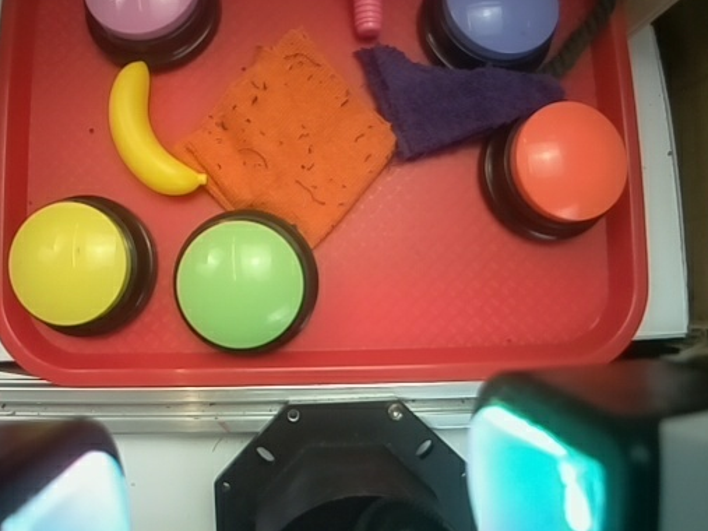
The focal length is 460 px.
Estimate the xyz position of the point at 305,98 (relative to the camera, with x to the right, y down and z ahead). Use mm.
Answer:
(-29, -100, 277)

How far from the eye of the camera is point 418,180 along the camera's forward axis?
0.983ft

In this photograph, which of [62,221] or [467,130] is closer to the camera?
[62,221]

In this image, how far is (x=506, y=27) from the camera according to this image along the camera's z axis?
0.28m

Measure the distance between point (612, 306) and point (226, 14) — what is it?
12.39 inches

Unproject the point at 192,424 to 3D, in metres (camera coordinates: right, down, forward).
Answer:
(-0.100, 0.098, 0.273)

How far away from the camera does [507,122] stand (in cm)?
28.4

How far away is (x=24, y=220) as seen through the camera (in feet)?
0.88

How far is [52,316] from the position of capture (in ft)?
0.80

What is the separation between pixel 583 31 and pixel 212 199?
0.863 ft

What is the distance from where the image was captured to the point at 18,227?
265mm

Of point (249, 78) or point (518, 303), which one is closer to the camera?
point (249, 78)

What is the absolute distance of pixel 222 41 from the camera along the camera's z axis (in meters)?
0.29

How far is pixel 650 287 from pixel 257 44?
0.30 meters

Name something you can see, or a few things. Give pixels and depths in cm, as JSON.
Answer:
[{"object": "green button", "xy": [243, 282], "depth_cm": 24.6}, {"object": "banana", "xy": [143, 133], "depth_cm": 26.0}, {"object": "dark blue cloth", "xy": [453, 95], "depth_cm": 28.4}, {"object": "purple button", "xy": [502, 7], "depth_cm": 28.0}, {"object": "yellow button", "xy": [74, 262], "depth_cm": 24.3}, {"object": "orange button", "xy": [564, 165], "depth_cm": 27.7}]

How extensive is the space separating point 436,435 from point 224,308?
0.14 meters

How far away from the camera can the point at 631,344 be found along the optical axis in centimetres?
31.3
